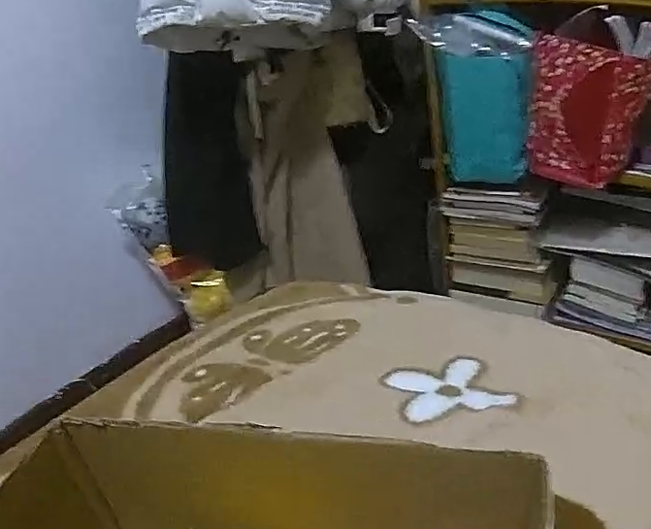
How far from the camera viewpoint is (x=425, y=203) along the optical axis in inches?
50.26

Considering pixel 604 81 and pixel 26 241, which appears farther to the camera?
pixel 26 241

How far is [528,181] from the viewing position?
1098 millimetres

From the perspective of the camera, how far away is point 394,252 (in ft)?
4.28

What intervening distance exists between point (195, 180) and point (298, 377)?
2.461 feet

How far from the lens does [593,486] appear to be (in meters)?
0.33

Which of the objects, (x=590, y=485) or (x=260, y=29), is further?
(x=260, y=29)

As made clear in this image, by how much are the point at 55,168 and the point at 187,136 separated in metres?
0.30

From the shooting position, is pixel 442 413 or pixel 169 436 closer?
pixel 169 436

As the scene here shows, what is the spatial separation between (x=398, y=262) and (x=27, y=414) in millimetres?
892

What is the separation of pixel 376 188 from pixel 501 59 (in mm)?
411

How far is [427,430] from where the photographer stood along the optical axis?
0.41 m

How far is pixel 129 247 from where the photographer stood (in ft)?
4.38

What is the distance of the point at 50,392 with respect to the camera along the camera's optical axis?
4.054 ft

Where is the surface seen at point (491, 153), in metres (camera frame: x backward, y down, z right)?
(-1.059, -0.212, 0.296)

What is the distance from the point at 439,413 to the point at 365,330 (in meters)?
0.16

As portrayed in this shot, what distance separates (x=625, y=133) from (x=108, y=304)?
1119 mm

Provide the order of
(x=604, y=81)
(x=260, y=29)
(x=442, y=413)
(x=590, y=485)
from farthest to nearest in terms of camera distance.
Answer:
(x=260, y=29) > (x=604, y=81) > (x=442, y=413) > (x=590, y=485)

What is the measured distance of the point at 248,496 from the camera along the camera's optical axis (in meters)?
0.27

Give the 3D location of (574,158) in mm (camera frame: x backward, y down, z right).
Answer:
(-943, -196, 410)

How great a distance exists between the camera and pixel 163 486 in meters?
0.29

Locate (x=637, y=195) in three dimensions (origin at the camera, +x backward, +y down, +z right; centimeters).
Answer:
(-99.8, -15.5, 56.4)

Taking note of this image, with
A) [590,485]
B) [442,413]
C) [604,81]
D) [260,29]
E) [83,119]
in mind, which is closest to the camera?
[590,485]
